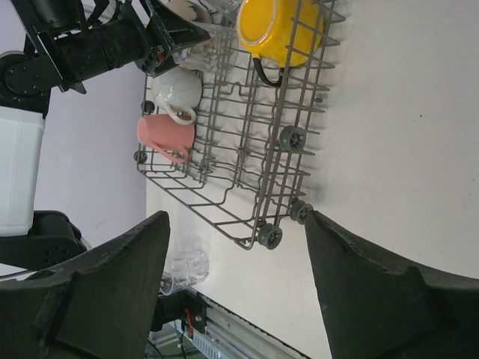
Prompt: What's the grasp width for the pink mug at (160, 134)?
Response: Close to 79 mm.

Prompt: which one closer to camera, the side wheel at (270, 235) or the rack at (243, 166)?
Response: The side wheel is in front.

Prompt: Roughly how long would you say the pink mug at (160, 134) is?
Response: It measures roughly 121 mm.

